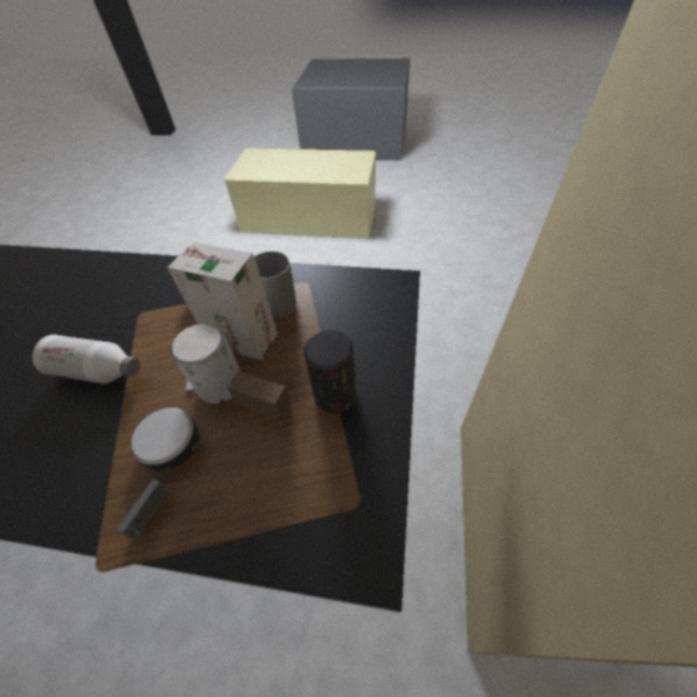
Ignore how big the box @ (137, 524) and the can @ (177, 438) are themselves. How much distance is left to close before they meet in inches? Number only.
0.8

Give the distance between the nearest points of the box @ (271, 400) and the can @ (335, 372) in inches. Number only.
1.4

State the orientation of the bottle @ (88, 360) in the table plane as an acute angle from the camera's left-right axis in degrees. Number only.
11

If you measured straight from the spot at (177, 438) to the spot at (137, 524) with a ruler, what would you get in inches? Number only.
4.3

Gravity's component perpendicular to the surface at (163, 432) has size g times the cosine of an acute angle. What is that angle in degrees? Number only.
0

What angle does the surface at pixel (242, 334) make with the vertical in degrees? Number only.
0

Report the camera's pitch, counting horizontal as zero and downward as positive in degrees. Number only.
52

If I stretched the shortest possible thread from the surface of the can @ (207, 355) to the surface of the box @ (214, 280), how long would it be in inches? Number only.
1.1

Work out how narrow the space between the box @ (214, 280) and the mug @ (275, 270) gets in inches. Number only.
1.2

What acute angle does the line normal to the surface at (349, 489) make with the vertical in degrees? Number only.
0

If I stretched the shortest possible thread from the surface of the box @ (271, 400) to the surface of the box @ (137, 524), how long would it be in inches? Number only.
5.8

